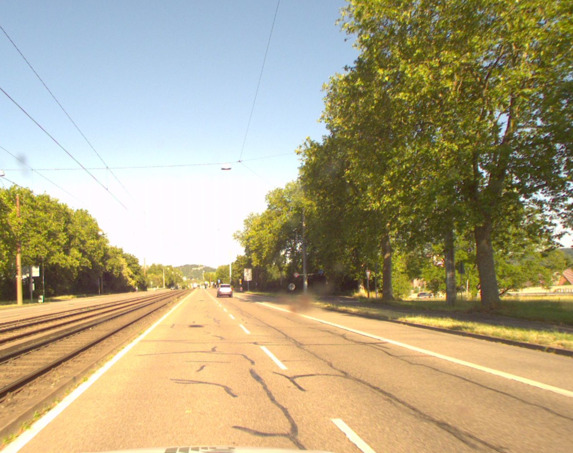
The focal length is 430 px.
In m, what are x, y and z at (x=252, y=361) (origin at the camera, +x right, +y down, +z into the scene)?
(-0.70, 2.63, 8.38)

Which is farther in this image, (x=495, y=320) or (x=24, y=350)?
(x=495, y=320)

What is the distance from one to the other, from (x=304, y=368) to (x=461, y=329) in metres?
7.75

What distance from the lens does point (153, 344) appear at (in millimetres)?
10416

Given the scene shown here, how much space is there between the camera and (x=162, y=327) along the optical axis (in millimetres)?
14799

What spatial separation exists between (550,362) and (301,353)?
450 centimetres

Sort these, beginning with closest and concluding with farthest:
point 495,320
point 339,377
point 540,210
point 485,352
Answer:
point 339,377 < point 485,352 < point 495,320 < point 540,210

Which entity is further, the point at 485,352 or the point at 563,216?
the point at 563,216

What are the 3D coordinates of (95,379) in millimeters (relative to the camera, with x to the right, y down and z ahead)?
(-3098, 2440, 6349)

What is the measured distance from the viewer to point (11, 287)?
5735 centimetres

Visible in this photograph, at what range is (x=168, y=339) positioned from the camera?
11683 mm

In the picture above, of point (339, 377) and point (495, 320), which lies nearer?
point (339, 377)

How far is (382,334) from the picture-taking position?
13538mm

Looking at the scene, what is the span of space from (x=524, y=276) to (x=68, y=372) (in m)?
85.6

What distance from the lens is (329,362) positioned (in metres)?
8.51

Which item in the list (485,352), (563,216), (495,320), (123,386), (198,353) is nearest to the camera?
(123,386)

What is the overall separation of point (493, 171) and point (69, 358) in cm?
1716

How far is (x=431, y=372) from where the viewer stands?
780 cm

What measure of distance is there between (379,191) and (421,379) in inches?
641

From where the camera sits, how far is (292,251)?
67.4 m

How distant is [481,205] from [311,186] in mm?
12563

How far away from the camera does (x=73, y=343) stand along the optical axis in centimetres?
1144

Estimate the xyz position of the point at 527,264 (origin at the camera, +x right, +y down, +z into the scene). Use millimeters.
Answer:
(39834, 7113, 85049)
